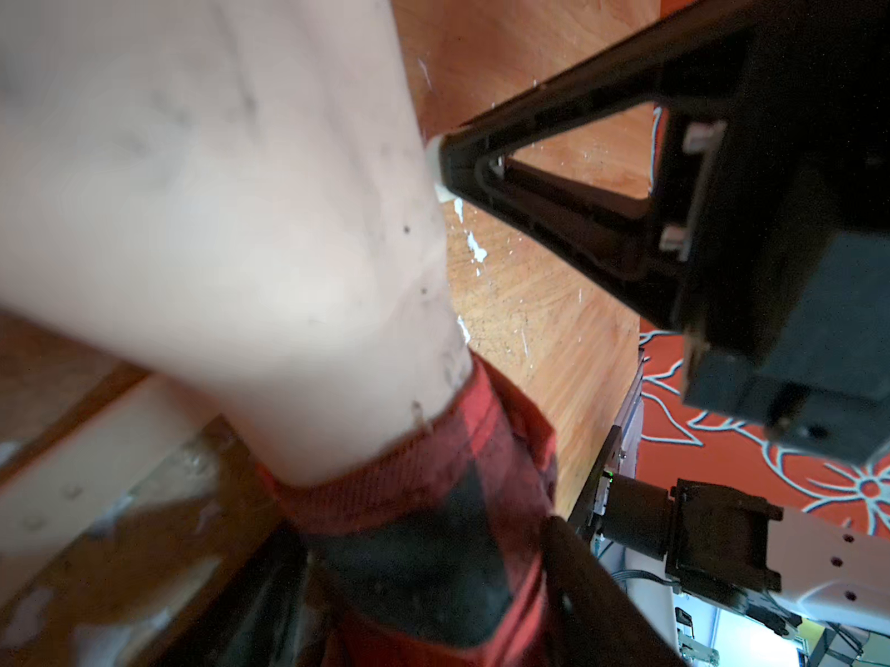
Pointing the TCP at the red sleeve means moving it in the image up.
